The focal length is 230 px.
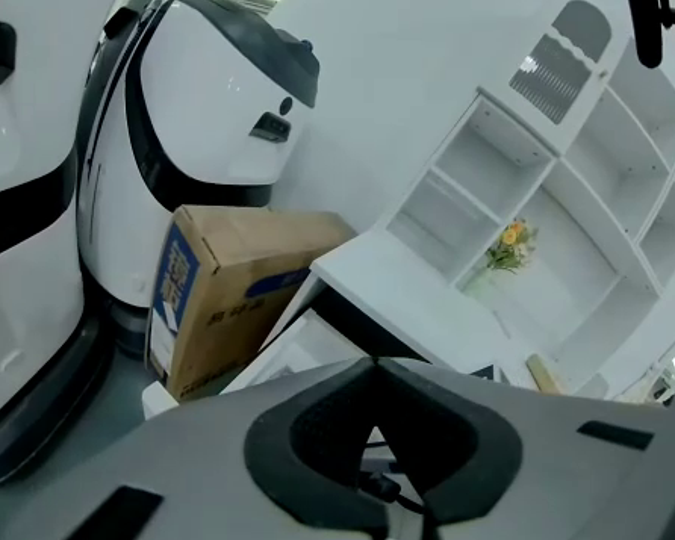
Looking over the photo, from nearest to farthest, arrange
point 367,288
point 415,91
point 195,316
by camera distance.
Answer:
1. point 367,288
2. point 195,316
3. point 415,91

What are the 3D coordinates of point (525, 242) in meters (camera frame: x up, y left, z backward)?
(0.080, -0.611, -0.590)

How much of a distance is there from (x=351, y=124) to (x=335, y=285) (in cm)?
80.1

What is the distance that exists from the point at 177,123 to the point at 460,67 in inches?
38.45

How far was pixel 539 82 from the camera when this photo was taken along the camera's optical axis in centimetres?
35.8

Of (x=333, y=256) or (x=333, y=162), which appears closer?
(x=333, y=256)

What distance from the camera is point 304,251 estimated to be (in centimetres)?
53.2

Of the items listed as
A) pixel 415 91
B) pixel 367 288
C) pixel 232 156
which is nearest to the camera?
pixel 367 288

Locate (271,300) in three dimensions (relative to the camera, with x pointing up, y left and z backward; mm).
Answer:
(-79, 171, -594)

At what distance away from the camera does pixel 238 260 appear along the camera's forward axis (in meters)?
0.376

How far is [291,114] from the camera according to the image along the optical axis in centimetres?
59.1

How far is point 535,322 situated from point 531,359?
1.237ft

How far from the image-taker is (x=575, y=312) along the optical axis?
69.8 centimetres

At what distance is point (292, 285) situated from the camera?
61.8 centimetres

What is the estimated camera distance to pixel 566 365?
2.177ft

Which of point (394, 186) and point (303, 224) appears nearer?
point (303, 224)

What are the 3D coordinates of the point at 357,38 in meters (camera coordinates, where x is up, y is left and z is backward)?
(1.002, -0.052, -0.707)

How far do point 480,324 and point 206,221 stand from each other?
718mm

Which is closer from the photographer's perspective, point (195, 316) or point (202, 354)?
point (195, 316)

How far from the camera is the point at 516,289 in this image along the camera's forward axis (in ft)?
2.553

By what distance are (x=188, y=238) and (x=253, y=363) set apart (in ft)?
0.767

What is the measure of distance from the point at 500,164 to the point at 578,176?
0.306 meters

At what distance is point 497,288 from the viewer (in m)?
0.804
